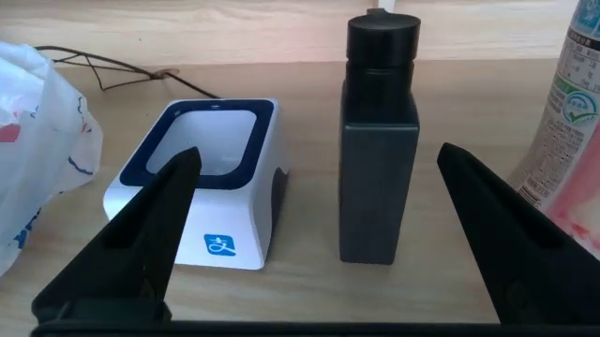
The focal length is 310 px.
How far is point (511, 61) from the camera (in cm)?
40.3
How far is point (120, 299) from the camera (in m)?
0.06
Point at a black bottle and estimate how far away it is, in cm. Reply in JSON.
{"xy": [380, 117], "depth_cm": 13.2}
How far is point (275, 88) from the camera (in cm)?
41.7
